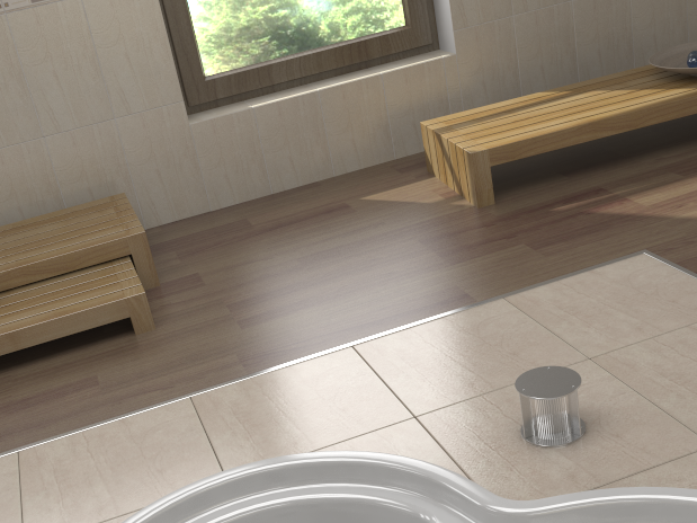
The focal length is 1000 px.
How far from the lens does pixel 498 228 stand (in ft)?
11.9

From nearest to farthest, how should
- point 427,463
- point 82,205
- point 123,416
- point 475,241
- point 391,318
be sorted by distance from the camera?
point 427,463, point 123,416, point 391,318, point 475,241, point 82,205

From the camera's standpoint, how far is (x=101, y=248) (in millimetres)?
3609

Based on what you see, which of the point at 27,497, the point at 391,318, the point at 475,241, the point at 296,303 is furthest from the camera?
the point at 475,241

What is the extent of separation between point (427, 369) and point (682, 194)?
1.41 meters

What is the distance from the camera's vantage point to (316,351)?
297 cm

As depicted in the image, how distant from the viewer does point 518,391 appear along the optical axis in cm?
229

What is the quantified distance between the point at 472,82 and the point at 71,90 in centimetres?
181

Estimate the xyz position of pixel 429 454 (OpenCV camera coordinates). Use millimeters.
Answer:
(192, 457, 2346)

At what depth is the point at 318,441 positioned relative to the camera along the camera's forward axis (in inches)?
98.0

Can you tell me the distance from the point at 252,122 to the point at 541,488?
8.73 feet

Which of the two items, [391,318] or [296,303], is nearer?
[391,318]

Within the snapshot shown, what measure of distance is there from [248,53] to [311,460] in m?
2.59

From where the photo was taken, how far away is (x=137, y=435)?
2.68 m

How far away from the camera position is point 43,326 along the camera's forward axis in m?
3.21

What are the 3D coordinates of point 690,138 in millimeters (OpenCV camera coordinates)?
(1396, -500, 4186)

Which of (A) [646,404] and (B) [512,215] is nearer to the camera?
(A) [646,404]

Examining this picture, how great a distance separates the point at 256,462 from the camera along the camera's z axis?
241cm

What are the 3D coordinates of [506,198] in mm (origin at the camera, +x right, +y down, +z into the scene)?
(607, -239, 3911)

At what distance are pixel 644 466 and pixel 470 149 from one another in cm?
190

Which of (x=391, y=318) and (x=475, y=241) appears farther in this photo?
(x=475, y=241)

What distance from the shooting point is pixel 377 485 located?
2340 millimetres

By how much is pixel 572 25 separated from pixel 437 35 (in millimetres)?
629
